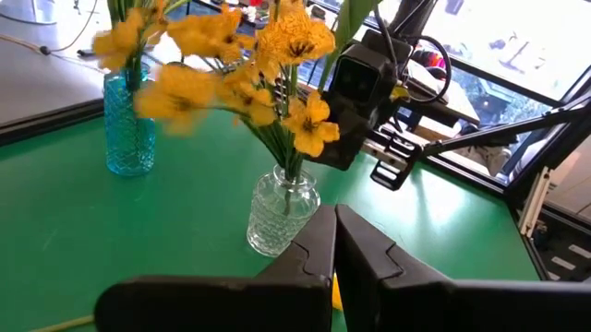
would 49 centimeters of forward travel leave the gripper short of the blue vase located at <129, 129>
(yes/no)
No.
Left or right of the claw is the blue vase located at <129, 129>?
From the hand's current position, the blue vase located at <129, 129> is to the left.
